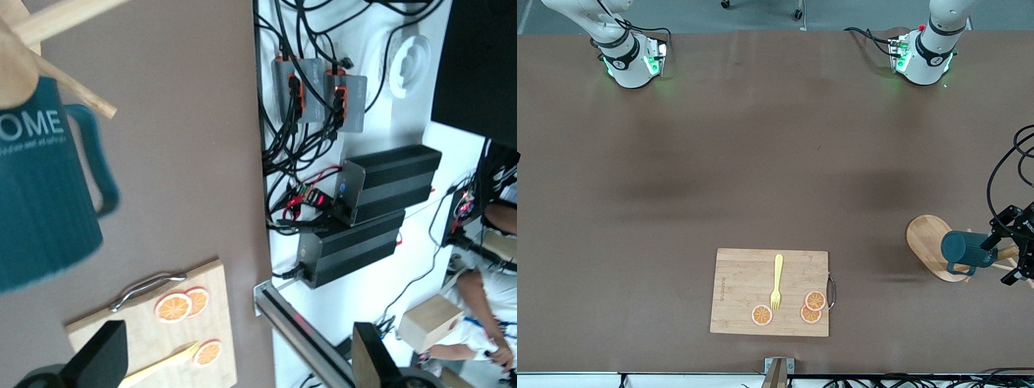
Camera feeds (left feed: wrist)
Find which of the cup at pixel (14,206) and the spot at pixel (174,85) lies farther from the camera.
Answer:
The spot at pixel (174,85) is further.
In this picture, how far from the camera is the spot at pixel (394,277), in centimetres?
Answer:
About 104.9 centimetres from the camera.
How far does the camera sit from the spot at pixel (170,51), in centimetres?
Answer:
It's about 44.1 centimetres away.
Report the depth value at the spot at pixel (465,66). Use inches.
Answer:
The spot at pixel (465,66) sits about 22.3 inches away.
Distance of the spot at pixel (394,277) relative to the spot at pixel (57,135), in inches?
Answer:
approx 41.1 inches
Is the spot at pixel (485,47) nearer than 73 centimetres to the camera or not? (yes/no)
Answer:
Yes.
